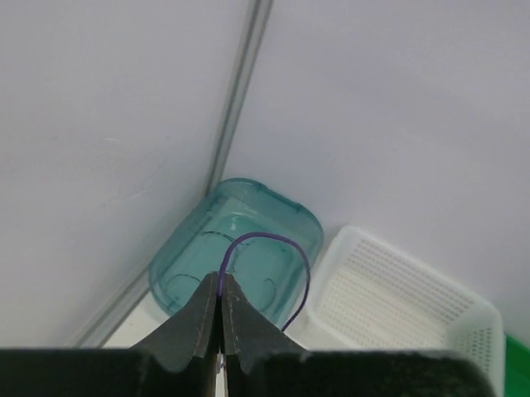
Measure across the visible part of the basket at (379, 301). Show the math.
Physical span ≈ 37.1 cm
Opposite edges: (314, 281), (503, 334)
Span in pixels = √((503 - 314)² + (334 - 281)²) = 196 px
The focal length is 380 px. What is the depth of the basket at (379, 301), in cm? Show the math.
Distance = focal length · physical span / span in pixels = 380 · 37.1 / 196 = 71.9 cm
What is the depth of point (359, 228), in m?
0.784
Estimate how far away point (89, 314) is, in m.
0.656
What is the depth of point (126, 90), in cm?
41.9
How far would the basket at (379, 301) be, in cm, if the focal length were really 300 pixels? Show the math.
Distance = focal length · physical span / span in pixels = 300 · 37.1 / 196 = 56.8 cm
